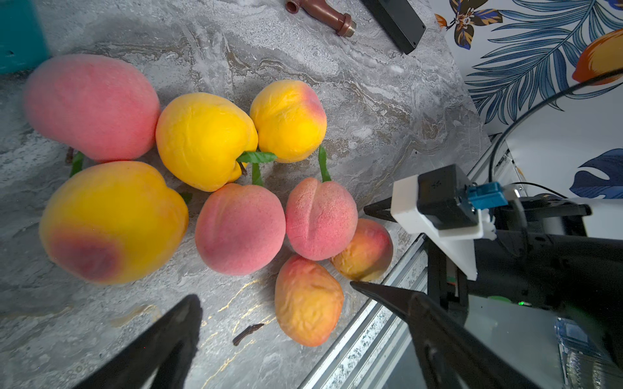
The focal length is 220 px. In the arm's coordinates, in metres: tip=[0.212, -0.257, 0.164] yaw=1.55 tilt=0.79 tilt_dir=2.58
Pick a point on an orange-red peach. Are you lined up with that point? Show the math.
Orange-red peach: pixel (308, 292)
Going straight down, the gripper lands at: (255, 272)
Gap right in the image ≈ 0.051 m
Gap up in the image ≈ -0.022 m
Image right, in the arm's axes = (cos(yaw), sin(yaw)) = (cos(1.55), sin(1.55)) = (0.021, 1.000)
Image up, in the arm's axes = (-sin(yaw), cos(yaw)) = (-1.000, 0.021)
Move = gap right × image right + gap up × image up = 0.051 × (0.021, 1.000) + (-0.022) × (-1.000, 0.021) = (0.023, 0.051) m
New position = tip + move = (0.212, -0.257) + (0.023, 0.051) = (0.235, -0.206) m
Distance to move = √(0.023² + 0.051²) = 0.056 m
Lined up (within 0.02 m)? 0.056 ≥ 0.02, so no
